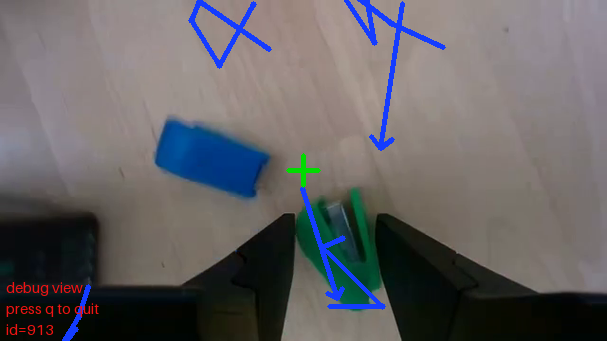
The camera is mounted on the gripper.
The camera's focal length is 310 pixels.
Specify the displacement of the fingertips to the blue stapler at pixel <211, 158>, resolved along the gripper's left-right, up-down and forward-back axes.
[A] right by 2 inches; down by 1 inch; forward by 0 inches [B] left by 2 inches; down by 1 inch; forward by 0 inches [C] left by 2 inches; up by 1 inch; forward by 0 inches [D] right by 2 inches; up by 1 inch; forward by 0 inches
[C] left by 2 inches; up by 1 inch; forward by 0 inches
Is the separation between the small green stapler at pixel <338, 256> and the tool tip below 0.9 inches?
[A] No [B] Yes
[B] Yes
